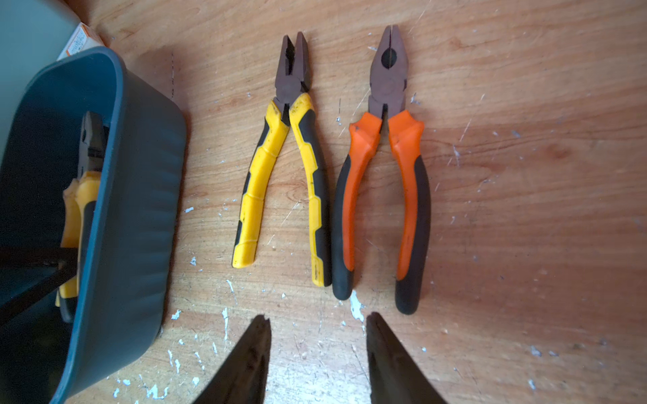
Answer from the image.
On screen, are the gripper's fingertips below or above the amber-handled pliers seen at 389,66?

below

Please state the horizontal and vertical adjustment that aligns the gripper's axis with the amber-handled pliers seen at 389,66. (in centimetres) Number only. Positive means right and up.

4.6, 9.3

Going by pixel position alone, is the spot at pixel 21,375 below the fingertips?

yes

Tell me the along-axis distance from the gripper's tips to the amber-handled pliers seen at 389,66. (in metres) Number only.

0.106

